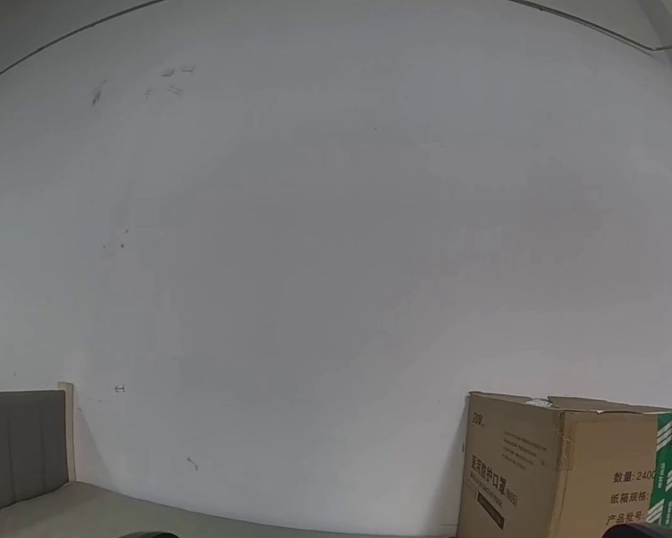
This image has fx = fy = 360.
Quick one: the surface at (307,415) nearer the lens than the surface at (165,253)? -> Yes
Please tell me the depth of the surface at (557,80) as seen from the camera. A rough figure will do. -> 1.4m
If you measured straight from the surface at (557,80) to the surface at (165,253) with a ruler, what would you get? A rough figure will do. -> 1.8m
